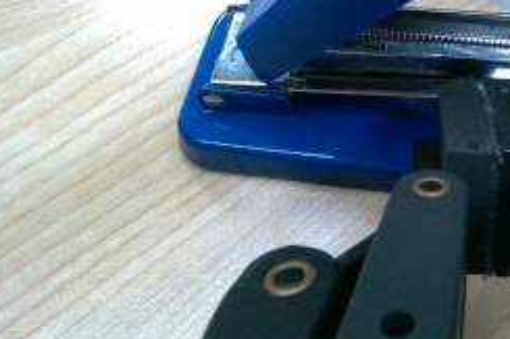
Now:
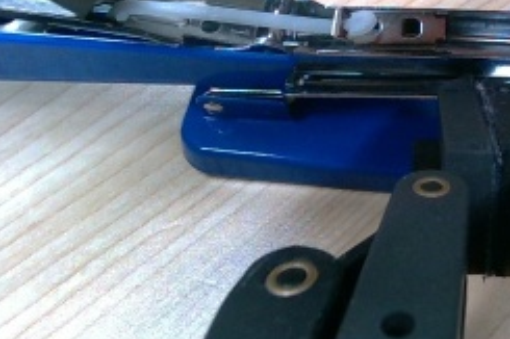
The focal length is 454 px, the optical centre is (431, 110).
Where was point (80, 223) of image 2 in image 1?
[70, 214]
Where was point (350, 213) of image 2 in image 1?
[349, 211]
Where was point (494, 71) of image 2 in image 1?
[496, 73]
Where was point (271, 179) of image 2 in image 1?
[269, 175]
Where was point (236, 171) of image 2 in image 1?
[233, 166]
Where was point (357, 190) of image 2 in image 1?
[356, 188]
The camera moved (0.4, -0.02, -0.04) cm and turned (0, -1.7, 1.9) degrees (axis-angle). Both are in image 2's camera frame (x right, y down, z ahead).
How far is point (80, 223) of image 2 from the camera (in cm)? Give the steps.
Match in image 1: (70, 214)
Lens distortion: small
Without the rotation = (70, 214) rotated by (0, 1.7, -1.9) degrees = (95, 223)
Parallax in x = 95 - 80 = 15 px
Pixels from centre = 95 - 431 = -336 px
Depth = (focal length × move right - pixels from centre × move ahead) / parallax = (454 × 0.4 - (-336) × (-0.04)) / 15 = (181.6 - 13.44) / 15 = 168.16 / 15 = 11.2 cm
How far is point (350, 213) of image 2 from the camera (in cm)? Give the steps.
Match in image 1: (349, 211)
Lens distortion: small
Without the rotation = (349, 211) rotated by (0, 1.7, -1.9) degrees = (366, 213)
Parallax in x = 366 - 350 = 16 px
Pixels from centre = 366 - 431 = -65 px
Depth = (focal length × move right - pixels from centre × move ahead) / parallax = (454 × 0.4 - (-65) × (-0.04)) / 16 = (181.6 - 2.6) / 16 = 179 / 16 = 11.2 cm
